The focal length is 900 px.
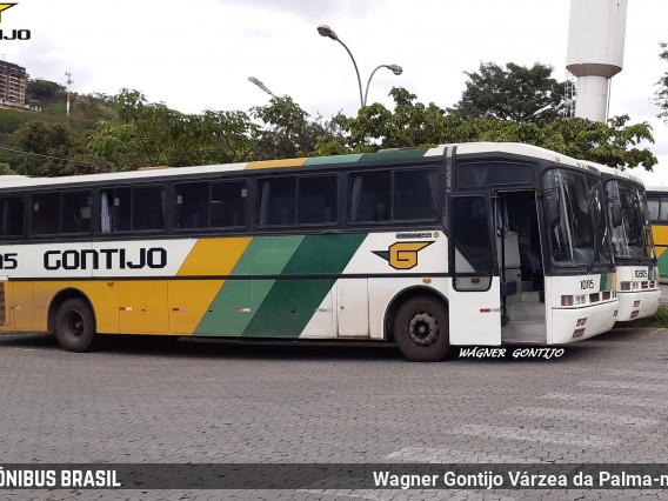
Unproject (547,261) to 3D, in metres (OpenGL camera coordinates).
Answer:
(3.12, -0.16, -13.19)

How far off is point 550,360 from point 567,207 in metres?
2.36

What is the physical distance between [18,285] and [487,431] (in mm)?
12209

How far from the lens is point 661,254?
1195 inches

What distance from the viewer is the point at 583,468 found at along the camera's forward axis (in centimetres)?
691

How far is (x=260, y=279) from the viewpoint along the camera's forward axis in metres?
15.1

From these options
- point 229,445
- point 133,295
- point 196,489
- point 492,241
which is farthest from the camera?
point 133,295

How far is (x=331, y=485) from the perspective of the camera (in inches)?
258

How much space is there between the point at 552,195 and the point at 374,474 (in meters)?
7.61

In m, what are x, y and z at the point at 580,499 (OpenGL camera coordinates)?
(1.67, -1.68, -6.12)

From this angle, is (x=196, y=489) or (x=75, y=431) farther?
(x=75, y=431)

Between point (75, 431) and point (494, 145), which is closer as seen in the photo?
point (75, 431)

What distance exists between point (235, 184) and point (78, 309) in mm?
4333

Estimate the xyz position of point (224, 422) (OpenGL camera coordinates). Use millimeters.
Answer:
(-1111, -1741, -9068)

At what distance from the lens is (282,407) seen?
998cm

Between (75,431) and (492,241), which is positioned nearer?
(75,431)

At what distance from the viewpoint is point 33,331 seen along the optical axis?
1759 cm

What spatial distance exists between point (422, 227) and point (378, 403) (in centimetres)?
436

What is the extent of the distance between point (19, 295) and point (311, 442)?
11.6 metres

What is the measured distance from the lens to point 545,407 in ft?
31.5

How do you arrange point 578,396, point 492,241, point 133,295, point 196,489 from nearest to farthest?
point 196,489
point 578,396
point 492,241
point 133,295

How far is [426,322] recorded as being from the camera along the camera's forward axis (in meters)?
13.8

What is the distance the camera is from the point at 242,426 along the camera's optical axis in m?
8.86
